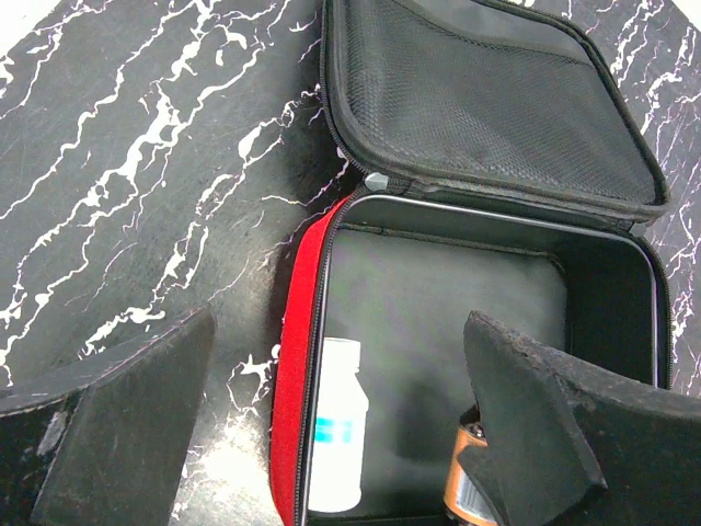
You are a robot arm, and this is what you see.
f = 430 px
Estimate the distance from the fingertips to the white bottle. Answer in m.
=> 0.129
